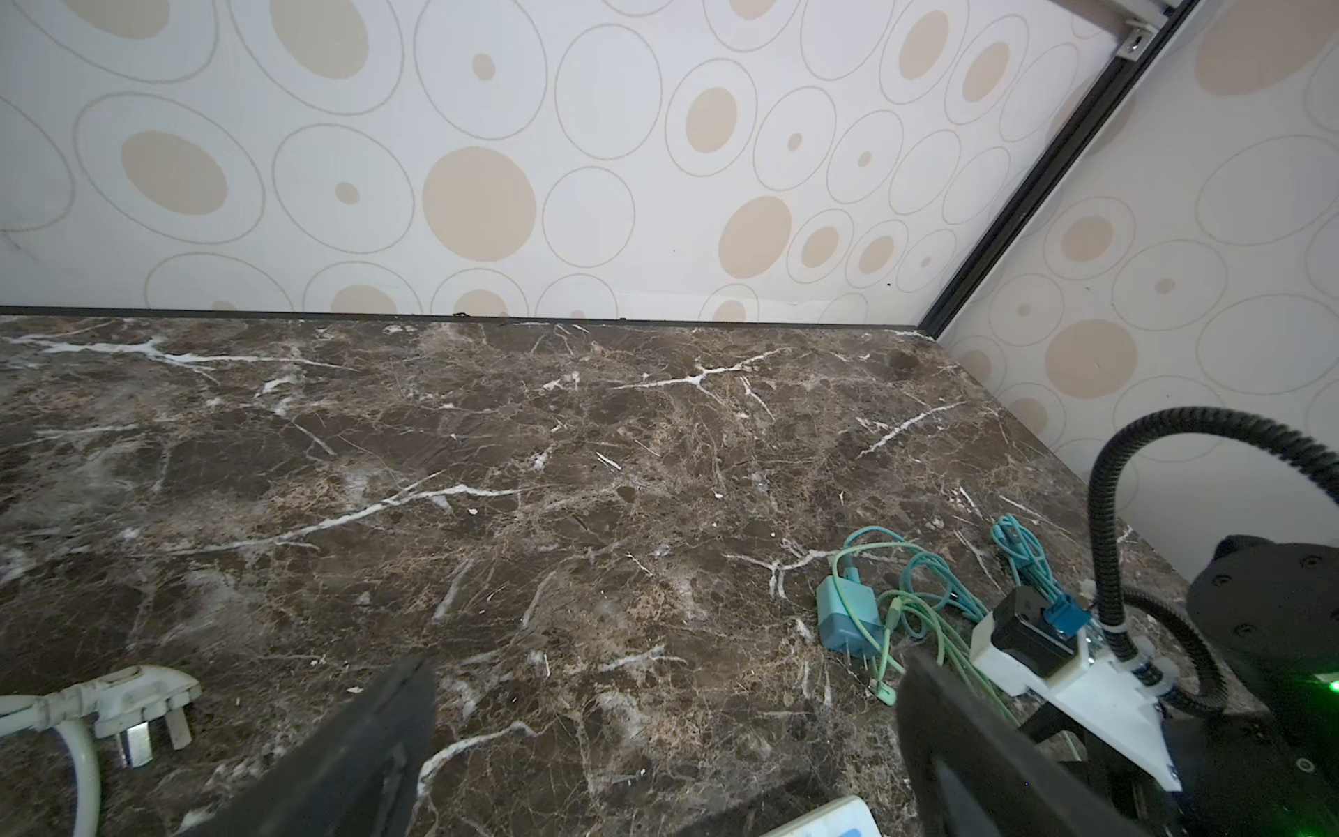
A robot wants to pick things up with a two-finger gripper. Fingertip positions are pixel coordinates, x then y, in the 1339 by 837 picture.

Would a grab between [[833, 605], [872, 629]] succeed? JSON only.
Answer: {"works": false, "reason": "too_narrow"}

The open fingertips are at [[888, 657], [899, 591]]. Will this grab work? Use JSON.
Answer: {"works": false, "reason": "slips"}

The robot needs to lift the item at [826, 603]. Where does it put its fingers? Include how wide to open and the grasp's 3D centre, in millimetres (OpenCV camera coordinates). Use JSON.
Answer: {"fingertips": [[801, 587], [905, 648]], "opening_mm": 88, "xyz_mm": [150, 148, 371]}

